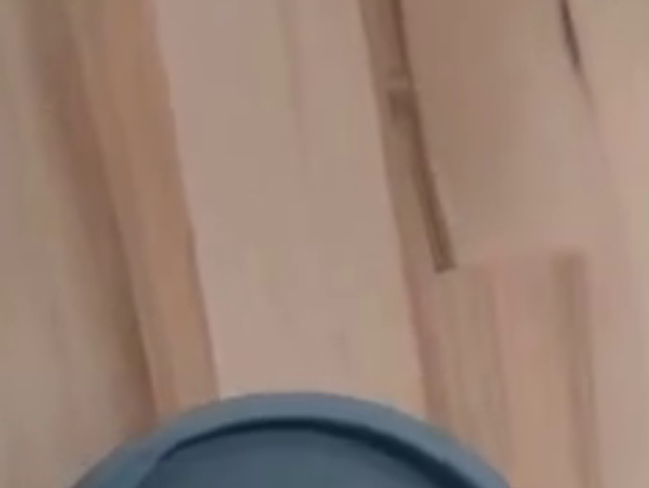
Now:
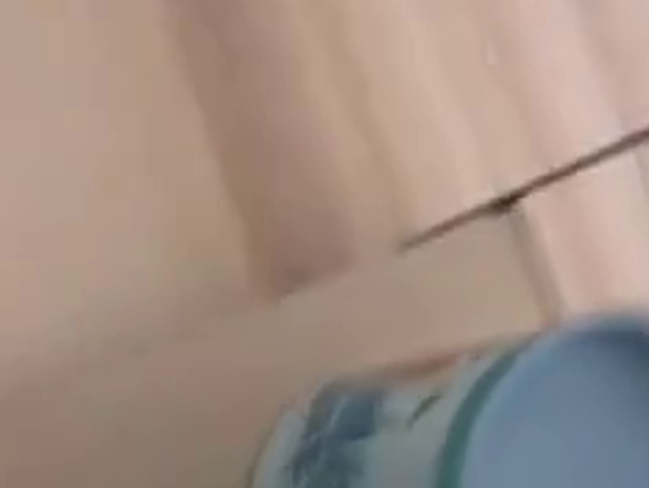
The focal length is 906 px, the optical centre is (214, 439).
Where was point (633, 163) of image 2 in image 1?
out of view
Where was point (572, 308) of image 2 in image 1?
out of view
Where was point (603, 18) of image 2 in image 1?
out of view
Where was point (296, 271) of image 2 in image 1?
out of view
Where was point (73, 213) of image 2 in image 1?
out of view
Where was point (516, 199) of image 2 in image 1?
out of view
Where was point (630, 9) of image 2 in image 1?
out of view
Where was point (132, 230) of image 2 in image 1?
out of view
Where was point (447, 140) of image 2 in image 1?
out of view
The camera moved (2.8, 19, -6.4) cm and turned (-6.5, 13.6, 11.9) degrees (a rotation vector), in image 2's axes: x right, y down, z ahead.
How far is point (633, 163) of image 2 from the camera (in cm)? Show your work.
Match in image 1: out of view, so can't triangulate
Estimated depth ≈ 30.8 cm
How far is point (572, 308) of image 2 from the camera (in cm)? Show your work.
Match in image 1: out of view, so can't triangulate
Estimated depth ≈ 29.6 cm
